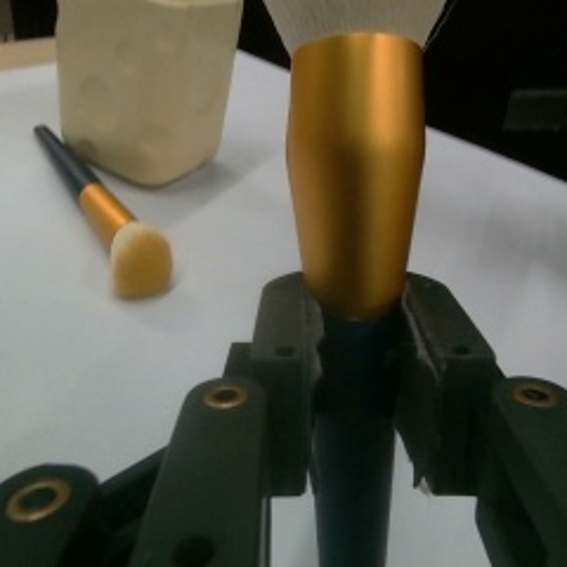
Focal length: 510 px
| required jaw opening for the gold ferrule at (355, 109) | 0.019 meters |
| closest to lens, the smaller brush or the gold ferrule at (355, 109) | the gold ferrule |
| the gold ferrule at (355, 109) major axis length | 0.041 meters |
